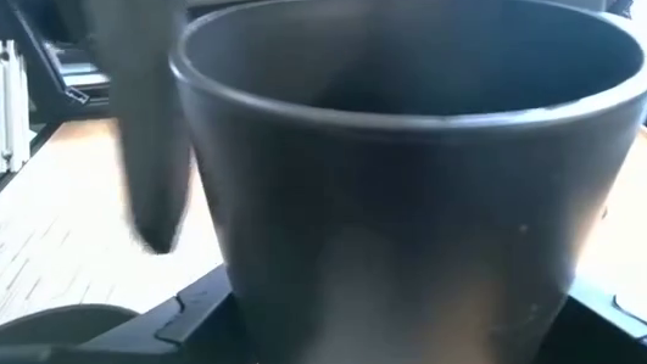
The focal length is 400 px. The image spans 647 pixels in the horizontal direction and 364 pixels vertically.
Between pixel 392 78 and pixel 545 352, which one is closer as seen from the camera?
pixel 545 352

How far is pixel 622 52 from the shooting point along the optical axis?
0.203 feet

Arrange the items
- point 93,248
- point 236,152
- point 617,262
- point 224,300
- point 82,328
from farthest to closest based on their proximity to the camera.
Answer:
point 93,248, point 617,262, point 82,328, point 224,300, point 236,152

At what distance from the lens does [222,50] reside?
3.12 inches

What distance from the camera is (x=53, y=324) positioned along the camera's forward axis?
0.222 meters

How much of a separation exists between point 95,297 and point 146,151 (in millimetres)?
296

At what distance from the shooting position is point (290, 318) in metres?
0.062

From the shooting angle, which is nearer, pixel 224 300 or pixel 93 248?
pixel 224 300

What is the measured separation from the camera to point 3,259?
1.214 ft

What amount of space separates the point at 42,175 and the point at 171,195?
482 millimetres

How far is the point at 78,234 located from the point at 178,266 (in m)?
0.121

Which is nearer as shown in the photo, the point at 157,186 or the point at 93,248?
the point at 157,186

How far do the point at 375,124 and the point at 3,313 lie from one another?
39.6cm

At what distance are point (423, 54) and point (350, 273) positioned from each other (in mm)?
65

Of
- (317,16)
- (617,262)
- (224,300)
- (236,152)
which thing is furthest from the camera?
(617,262)

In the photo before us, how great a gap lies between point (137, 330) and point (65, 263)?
1.182ft

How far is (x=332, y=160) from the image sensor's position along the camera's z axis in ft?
0.145

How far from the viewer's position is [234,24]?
81 mm

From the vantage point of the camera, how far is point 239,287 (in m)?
0.069

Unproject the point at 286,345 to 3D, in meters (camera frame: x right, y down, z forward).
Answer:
(-0.006, 0.028, 0.067)

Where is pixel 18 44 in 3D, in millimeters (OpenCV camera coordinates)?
(-364, -164, 499)

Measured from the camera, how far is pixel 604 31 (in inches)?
2.62

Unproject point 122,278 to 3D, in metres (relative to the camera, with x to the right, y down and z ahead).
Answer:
(-0.168, 0.081, 0.339)
